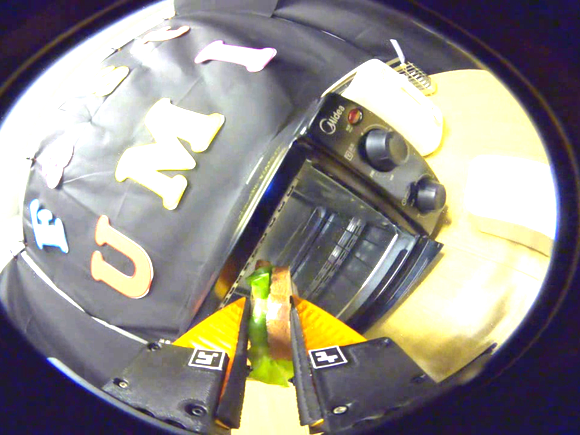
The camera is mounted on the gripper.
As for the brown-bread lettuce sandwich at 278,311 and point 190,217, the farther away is point 190,217.
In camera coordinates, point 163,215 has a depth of 509 millimeters.
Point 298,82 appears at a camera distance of 477 millimeters.
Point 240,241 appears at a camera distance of 131 millimeters.
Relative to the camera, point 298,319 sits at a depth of 101 millimeters.
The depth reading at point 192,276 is 551 millimeters.
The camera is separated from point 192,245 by 537 millimeters.
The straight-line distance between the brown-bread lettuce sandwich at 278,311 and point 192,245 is 516 millimeters.
